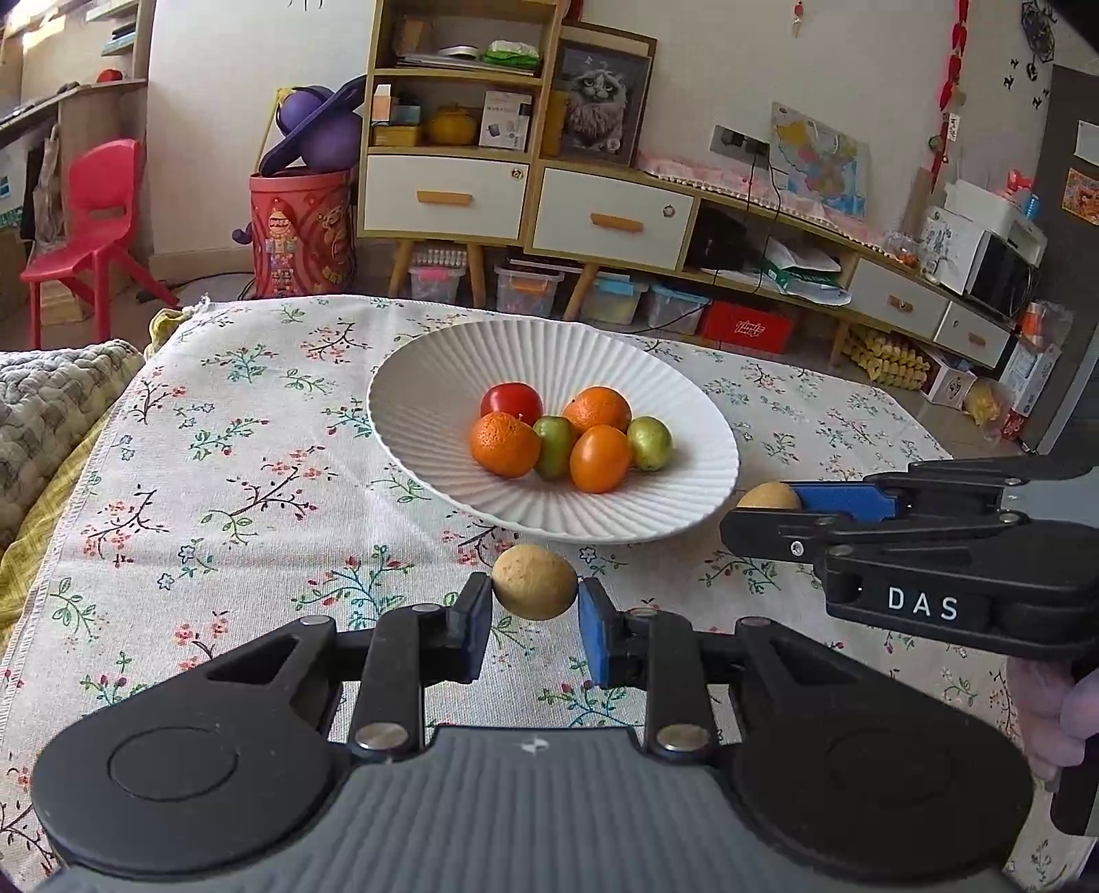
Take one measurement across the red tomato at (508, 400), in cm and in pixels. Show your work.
True size: about 3.5 cm
Edges: (484, 396), (543, 407)
Size in the image = sqrt((543 - 484)^2 + (407 - 396)^2) = 60 px
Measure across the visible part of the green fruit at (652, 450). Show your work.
True size: about 3.0 cm
Edges: (644, 417), (658, 470)
Size in the image = sqrt((658 - 644)^2 + (470 - 417)^2) = 55 px
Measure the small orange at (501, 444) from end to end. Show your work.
True size: about 3.7 cm
Edges: (471, 429), (536, 461)
Size in the image = sqrt((536 - 471)^2 + (461 - 429)^2) = 72 px
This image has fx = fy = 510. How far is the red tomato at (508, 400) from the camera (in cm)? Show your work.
Distance from the camera = focal length * true size / size in the image = 510 * 3.5 / 60 = 29.8 cm
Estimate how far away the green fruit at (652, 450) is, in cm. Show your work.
Distance from the camera = focal length * true size / size in the image = 510 * 3.0 / 55 = 27.8 cm
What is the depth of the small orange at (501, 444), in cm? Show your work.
Distance from the camera = focal length * true size / size in the image = 510 * 3.7 / 72 = 26.2 cm
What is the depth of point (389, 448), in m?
0.228
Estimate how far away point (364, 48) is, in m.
0.916
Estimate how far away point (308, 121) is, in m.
0.840
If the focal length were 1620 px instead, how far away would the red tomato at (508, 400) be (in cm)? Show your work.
Distance from the camera = focal length * true size / size in the image = 1620 * 3.5 / 60 = 94.5 cm
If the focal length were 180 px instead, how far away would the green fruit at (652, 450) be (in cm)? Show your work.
Distance from the camera = focal length * true size / size in the image = 180 * 3.0 / 55 = 9.8 cm
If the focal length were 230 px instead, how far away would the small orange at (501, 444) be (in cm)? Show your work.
Distance from the camera = focal length * true size / size in the image = 230 * 3.7 / 72 = 11.8 cm
